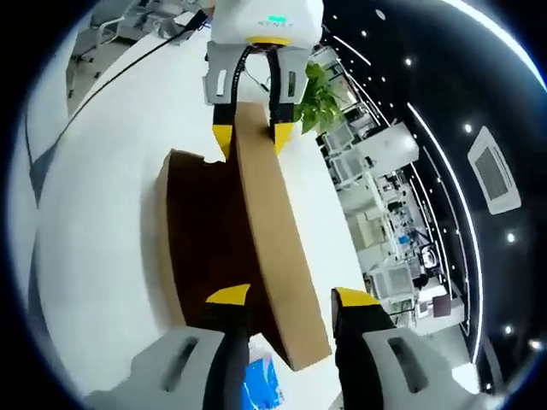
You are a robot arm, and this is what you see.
Report the depth value at the green plant at (318, 107). -> The green plant at (318, 107) sits about 584 mm away.
Is the tan cardboard shoe box at (201, 231) more in the foreground than pixel (274, 78)? -> no
Depth order question: does pixel (180, 167) come after pixel (342, 277) going away from the camera? -> no
What depth would a depth sensor at the camera report for pixel (433, 231)? -> 4151 mm or so.
Is pixel (347, 161) nearer to the point the photo was taken from than pixel (257, 61)? -> no
